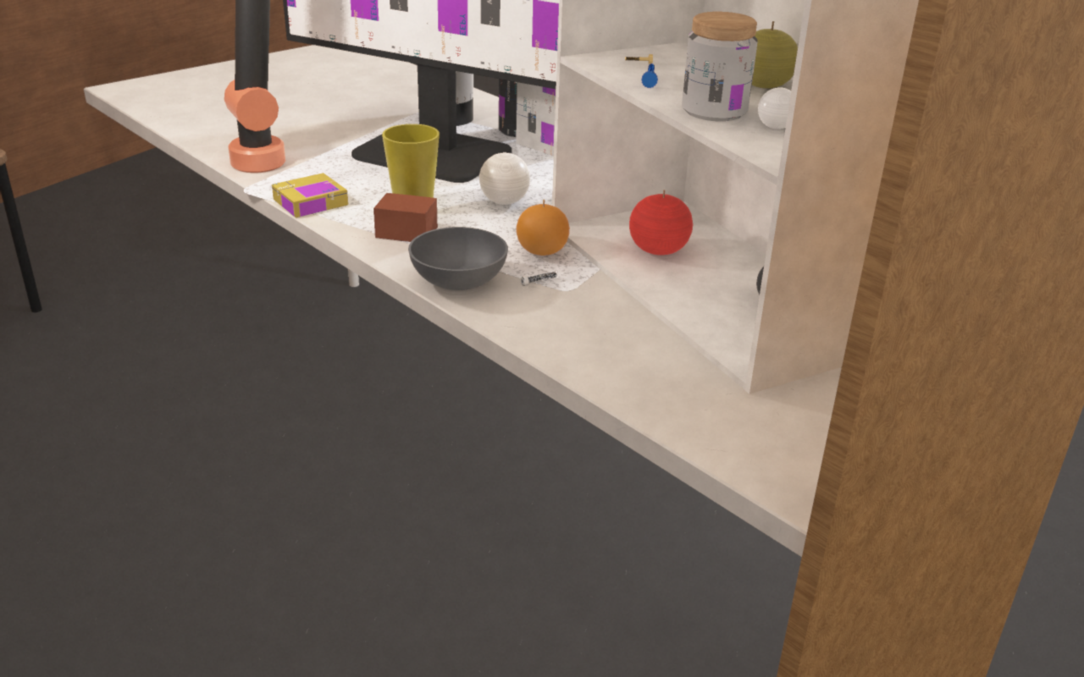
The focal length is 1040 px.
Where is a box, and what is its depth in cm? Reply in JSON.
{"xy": [310, 195], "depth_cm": 146.2}
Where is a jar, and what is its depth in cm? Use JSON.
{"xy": [720, 66], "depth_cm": 108.4}
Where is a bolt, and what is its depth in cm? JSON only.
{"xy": [649, 77], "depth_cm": 120.7}
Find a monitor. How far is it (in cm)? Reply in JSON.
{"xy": [439, 52], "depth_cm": 157.9}
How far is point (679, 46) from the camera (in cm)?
137.4
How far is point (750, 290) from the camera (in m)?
1.29
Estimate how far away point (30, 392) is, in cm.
254.2
